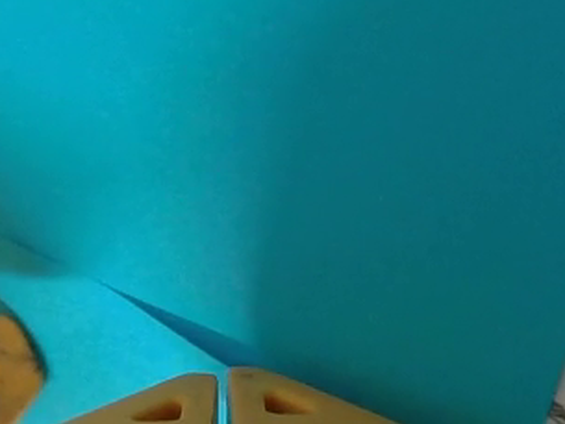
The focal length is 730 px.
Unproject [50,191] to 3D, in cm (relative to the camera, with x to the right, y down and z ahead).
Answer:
(-3.8, -0.3, 11.8)

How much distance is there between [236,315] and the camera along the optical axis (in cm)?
9.9

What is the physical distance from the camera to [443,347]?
0.079m

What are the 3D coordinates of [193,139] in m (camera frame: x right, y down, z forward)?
(-0.011, -0.009, 0.091)

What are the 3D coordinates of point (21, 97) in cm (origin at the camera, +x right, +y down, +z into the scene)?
(-4.2, -1.8, 11.4)

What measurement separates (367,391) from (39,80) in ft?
0.214

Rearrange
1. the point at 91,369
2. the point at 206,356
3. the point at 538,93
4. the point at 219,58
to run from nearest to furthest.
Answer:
the point at 538,93 → the point at 219,58 → the point at 206,356 → the point at 91,369

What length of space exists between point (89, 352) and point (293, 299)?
0.055 m

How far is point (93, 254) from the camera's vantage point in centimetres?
11.7

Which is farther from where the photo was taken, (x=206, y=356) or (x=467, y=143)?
(x=206, y=356)

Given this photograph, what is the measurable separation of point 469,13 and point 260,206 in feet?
0.116

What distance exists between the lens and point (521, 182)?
6.6cm

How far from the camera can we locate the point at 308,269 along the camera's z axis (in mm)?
87

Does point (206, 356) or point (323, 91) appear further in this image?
point (206, 356)

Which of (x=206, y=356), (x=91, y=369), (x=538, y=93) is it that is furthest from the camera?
(x=91, y=369)

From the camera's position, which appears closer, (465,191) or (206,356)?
(465,191)

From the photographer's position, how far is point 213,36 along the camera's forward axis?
0.082 m

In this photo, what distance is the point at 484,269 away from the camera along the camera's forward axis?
7.2cm

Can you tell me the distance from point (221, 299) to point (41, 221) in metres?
0.043

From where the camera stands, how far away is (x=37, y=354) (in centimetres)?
14.4

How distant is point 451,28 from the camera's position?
0.211 ft

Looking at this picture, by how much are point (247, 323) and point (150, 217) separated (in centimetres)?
2.0
